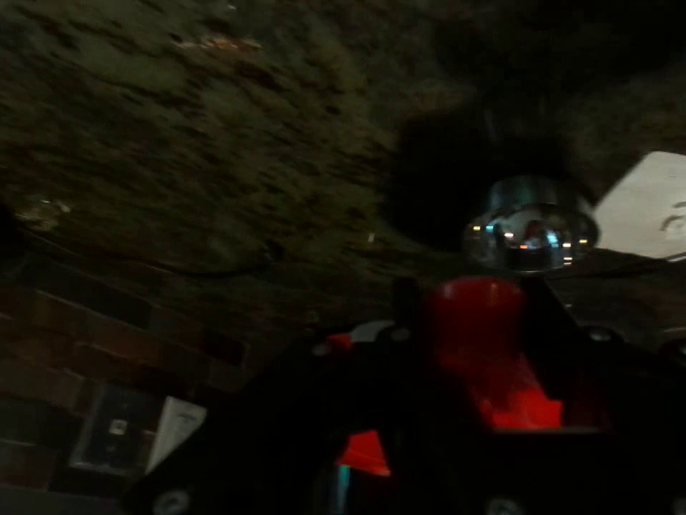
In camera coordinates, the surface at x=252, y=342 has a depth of 100 centimeters.
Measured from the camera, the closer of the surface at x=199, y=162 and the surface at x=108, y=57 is the surface at x=108, y=57.
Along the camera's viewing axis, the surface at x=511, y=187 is 46 centimeters out.
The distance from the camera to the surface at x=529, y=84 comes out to 39 centimeters.
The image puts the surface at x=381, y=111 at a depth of 44 centimeters.
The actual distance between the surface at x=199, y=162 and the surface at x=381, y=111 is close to 20 centimeters.
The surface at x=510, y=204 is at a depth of 46 centimeters.
